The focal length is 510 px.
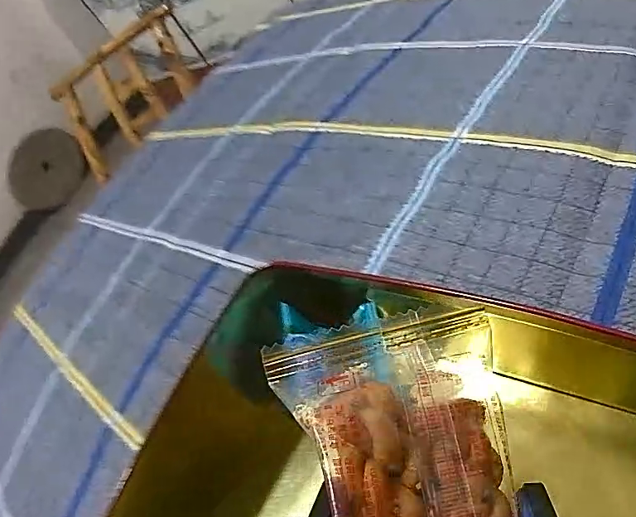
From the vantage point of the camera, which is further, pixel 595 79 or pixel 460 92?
pixel 460 92

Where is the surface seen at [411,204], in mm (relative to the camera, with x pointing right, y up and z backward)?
(44, 27, -243)

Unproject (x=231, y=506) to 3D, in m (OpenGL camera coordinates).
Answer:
(-0.037, -0.093, -0.180)

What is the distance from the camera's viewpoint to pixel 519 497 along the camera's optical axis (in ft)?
0.308

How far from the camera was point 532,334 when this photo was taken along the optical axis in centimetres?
12.5

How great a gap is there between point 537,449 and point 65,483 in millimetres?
250

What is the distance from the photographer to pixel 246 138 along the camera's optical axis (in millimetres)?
382

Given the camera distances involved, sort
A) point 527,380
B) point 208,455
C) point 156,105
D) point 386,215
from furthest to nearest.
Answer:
point 156,105, point 386,215, point 208,455, point 527,380

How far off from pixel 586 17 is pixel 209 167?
0.294 metres

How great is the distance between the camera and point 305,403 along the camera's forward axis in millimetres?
113

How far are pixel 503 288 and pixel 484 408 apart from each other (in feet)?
0.299

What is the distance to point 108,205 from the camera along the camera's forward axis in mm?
450

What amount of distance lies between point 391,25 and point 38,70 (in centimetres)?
283.6

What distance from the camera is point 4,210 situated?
101.17 inches

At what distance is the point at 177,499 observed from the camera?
0.166 metres

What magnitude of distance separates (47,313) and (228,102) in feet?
0.790

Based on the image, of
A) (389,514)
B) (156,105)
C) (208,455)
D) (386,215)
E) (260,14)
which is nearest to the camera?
(389,514)

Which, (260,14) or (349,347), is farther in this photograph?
(260,14)

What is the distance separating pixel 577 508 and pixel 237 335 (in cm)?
12.7

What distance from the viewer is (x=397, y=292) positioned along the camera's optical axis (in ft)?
0.493

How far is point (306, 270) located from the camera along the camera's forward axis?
17.3 cm

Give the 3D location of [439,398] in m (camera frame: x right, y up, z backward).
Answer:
(0.027, -0.031, -0.108)

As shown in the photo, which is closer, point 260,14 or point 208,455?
point 208,455
